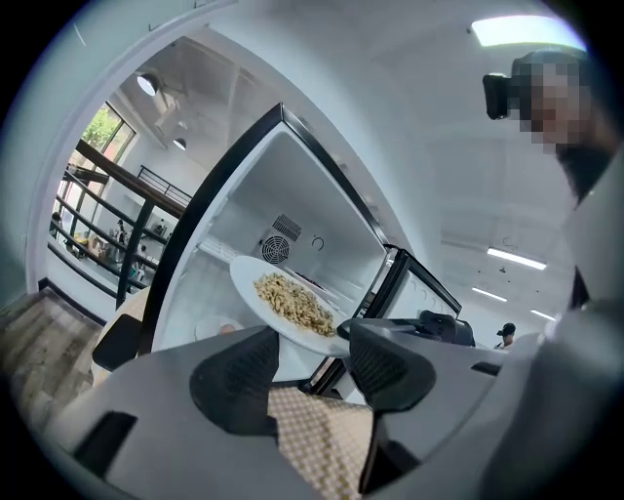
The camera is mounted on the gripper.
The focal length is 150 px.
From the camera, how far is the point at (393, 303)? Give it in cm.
~33.5 centimetres.
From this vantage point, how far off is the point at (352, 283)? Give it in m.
~0.398 metres.
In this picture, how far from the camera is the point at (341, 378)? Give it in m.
~0.314 metres.
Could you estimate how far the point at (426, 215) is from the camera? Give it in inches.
~92.7 inches.
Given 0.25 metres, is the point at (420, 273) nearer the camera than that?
No.
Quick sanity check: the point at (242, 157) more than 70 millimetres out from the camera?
Yes.
